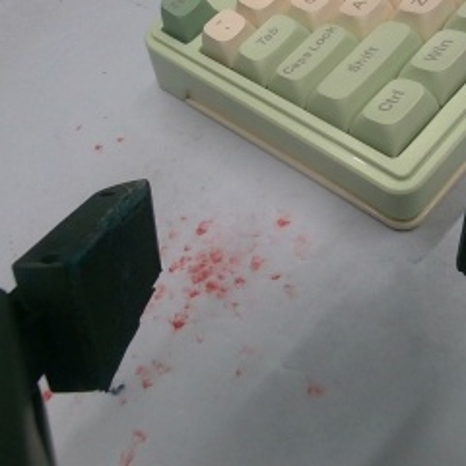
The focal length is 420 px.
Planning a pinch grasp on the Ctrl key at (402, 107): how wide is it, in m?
0.023 m

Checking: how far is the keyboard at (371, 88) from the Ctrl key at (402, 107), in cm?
1.5 cm

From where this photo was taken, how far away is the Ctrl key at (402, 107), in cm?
12.2 cm

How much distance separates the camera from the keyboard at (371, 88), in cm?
13.2 cm

